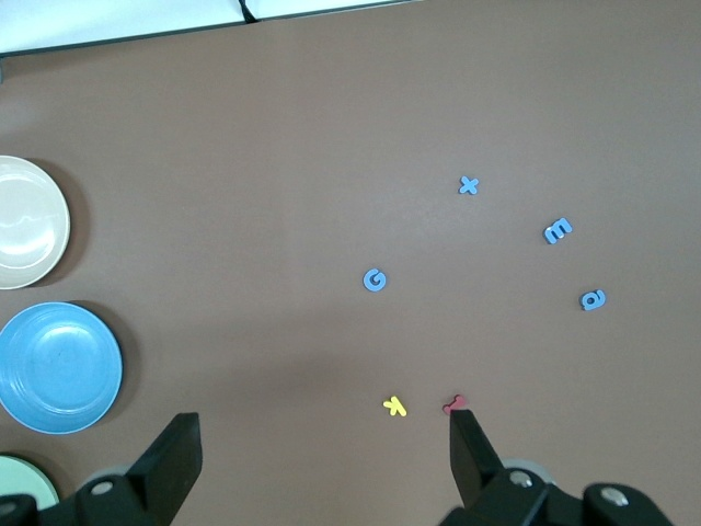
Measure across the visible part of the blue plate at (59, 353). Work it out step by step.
Actual span ≈ 19.7 cm
Edges: (61, 302), (61, 433)
Span in pixels = 433 - 302 = 131 px
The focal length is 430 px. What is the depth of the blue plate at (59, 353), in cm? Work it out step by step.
Distance = focal length × actual span / span in pixels = 430 × 19.7 / 131 = 64.7 cm
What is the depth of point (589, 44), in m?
0.603
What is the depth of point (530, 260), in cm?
61.6
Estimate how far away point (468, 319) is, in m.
0.622
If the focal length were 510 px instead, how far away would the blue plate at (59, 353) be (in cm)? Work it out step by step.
Distance = focal length × actual span / span in pixels = 510 × 19.7 / 131 = 76.7 cm
